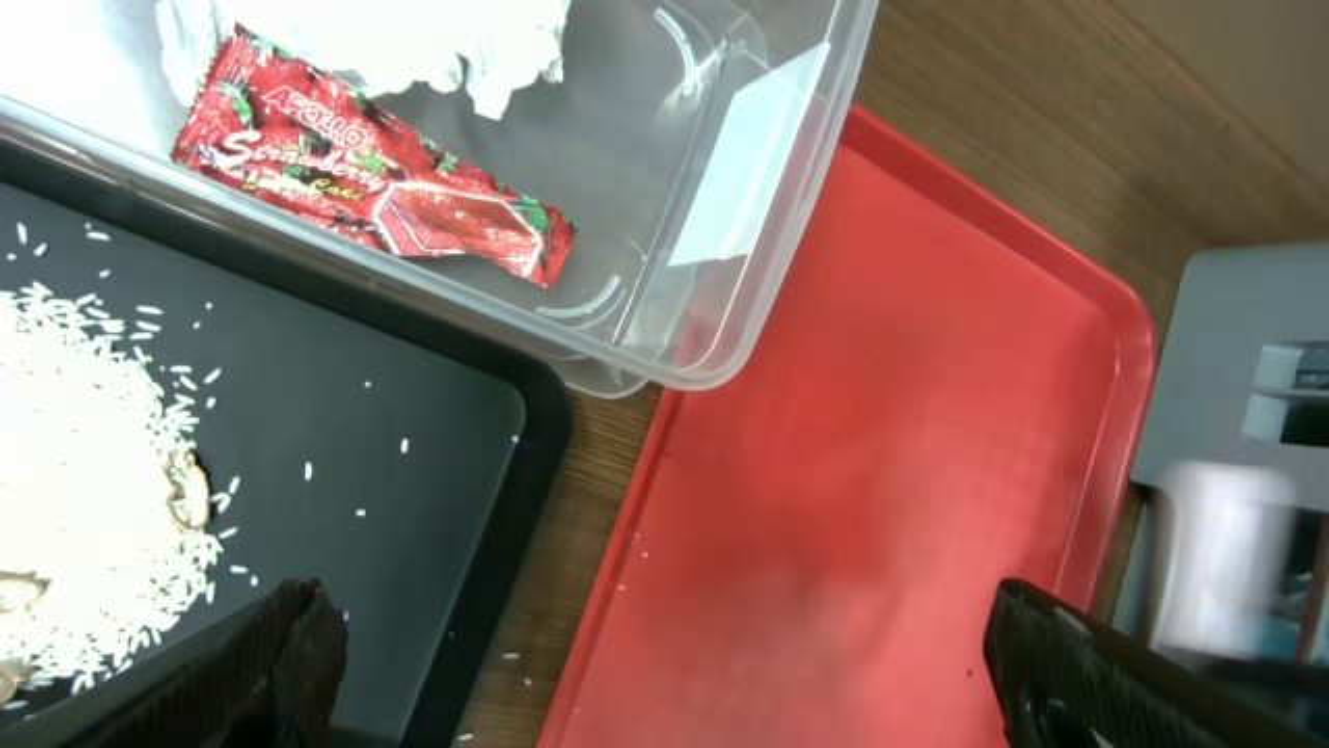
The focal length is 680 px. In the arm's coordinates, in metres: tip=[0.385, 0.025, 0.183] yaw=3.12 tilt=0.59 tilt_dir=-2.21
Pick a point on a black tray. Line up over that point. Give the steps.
Black tray: at (302, 335)
Going straight down, the gripper lands at: (490, 463)
Gap right in the picture ≈ -0.069 m
Gap up in the picture ≈ 0.050 m
Picture right, in the arm's axes = (cos(yaw), sin(yaw)) = (cos(3.12), sin(3.12)) = (-1.000, 0.022)
Picture up, in the arm's axes = (-sin(yaw), cos(yaw)) = (-0.022, -1.000)
Move = gap right * picture right + gap up * picture up = -0.069 * (-1.000, 0.022) + 0.050 * (-0.022, -1.000) = (0.068, -0.052) m
New position = tip + move = (0.385, 0.025) + (0.068, -0.052) = (0.453, -0.027) m
Length of the move = sqrt(0.068^2 + (-0.052)^2) = 0.086 m
Lined up to begin with (within 0.02 m)? 0.086 >= 0.02, so no
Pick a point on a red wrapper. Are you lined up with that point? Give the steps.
Red wrapper: at (283, 136)
Going straight down, the gripper lands at: (490, 463)
Gap right in the picture ≈ -0.076 m
Gap up in the picture ≈ 0.118 m
Picture right, in the arm's axes = (cos(yaw), sin(yaw)) = (cos(3.12), sin(3.12)) = (-1.000, 0.022)
Picture up, in the arm's axes = (-sin(yaw), cos(yaw)) = (-0.022, -1.000)
Move = gap right * picture right + gap up * picture up = -0.076 * (-1.000, 0.022) + 0.118 * (-0.022, -1.000) = (0.073, -0.120) m
New position = tip + move = (0.385, 0.025) + (0.073, -0.120) = (0.458, -0.095) m
Length of the move = sqrt(0.073^2 + (-0.120)^2) = 0.140 m
Lined up (within 0.02 m)? 0.140 >= 0.02, so no
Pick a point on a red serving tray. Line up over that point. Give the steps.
Red serving tray: at (893, 474)
Going straight down, the gripper lands at: (490, 463)
Gap right in the picture ≈ 0.204 m
Gap up in the picture ≈ -0.013 m
Picture right, in the arm's axes = (cos(yaw), sin(yaw)) = (cos(3.12), sin(3.12)) = (-1.000, 0.022)
Picture up, in the arm's axes = (-sin(yaw), cos(yaw)) = (-0.022, -1.000)
Move = gap right * picture right + gap up * picture up = 0.204 * (-1.000, 0.022) + (-0.013) * (-0.022, -1.000) = (-0.204, 0.017) m
New position = tip + move = (0.385, 0.025) + (-0.204, 0.017) = (0.181, 0.042) m
Length of the move = sqrt((-0.204)^2 + 0.017^2) = 0.205 m
Lined up to begin with (within 0.02 m)? 0.205 >= 0.02, so no
